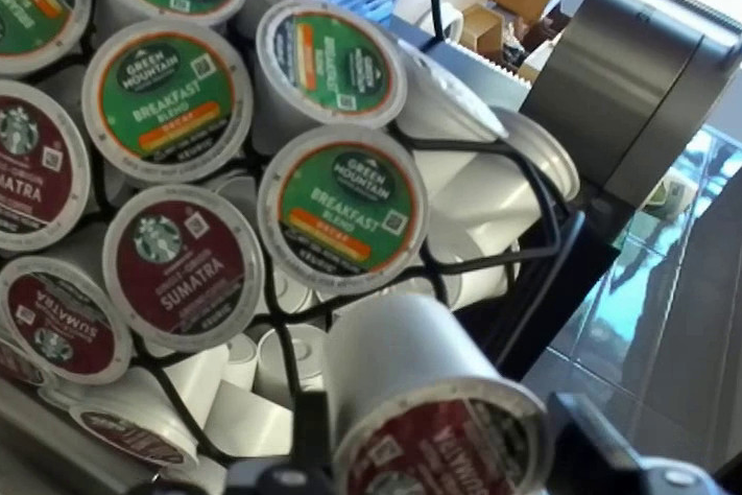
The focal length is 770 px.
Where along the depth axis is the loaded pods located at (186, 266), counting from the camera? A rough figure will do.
23 centimeters

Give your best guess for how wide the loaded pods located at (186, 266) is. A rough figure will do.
5 centimeters

